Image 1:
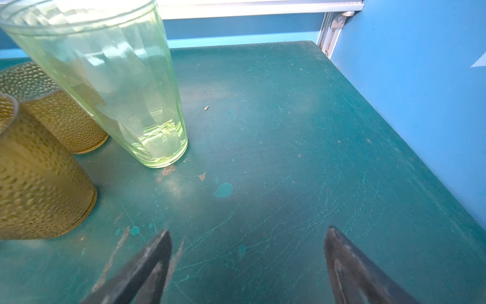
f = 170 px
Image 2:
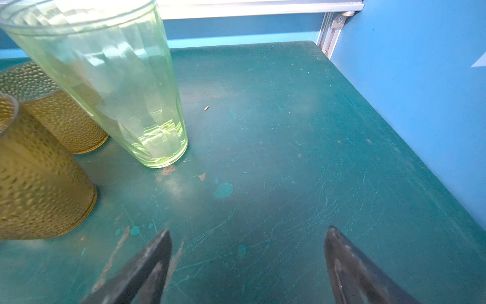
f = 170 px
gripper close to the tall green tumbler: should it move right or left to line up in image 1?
left
